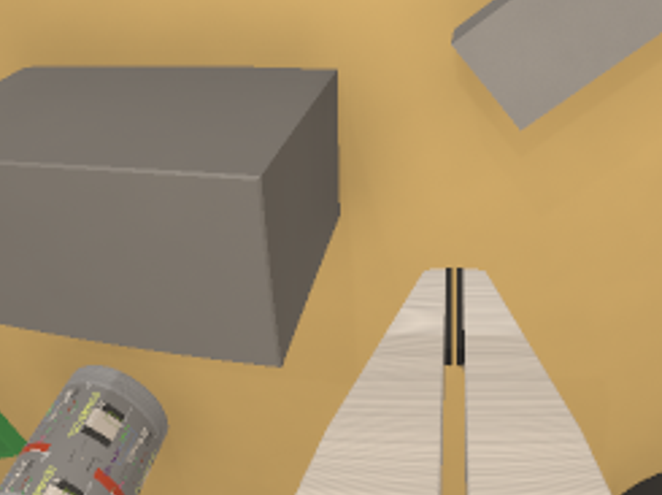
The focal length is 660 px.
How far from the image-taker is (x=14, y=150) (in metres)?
0.181

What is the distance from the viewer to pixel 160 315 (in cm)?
18.9

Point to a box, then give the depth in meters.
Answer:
[128, 204], 0.171 meters

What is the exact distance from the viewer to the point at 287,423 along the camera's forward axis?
1.118 feet

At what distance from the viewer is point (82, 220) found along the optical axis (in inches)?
6.98

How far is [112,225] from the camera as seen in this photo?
0.577ft
